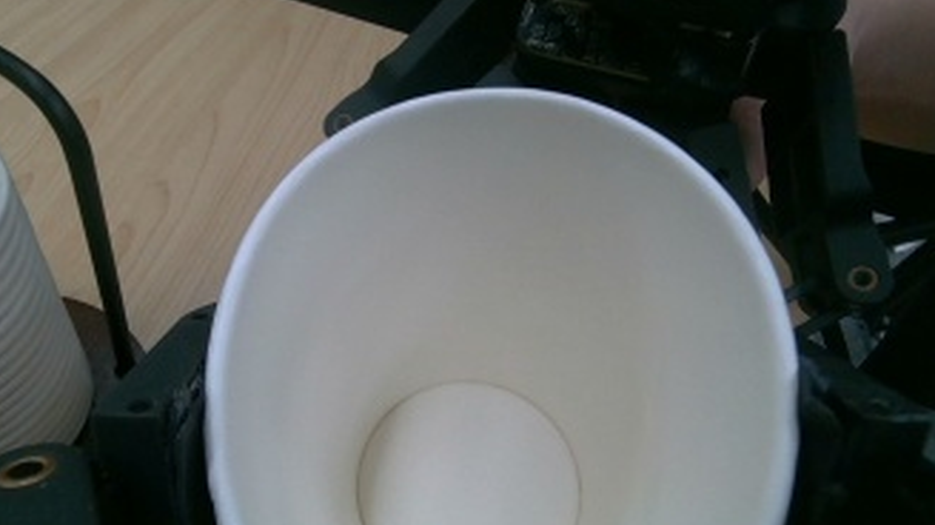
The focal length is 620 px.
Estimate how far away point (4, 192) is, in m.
0.15
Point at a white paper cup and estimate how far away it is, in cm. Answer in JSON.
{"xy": [503, 378], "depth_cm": 11.5}
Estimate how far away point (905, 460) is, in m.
0.06
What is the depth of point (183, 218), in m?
0.30
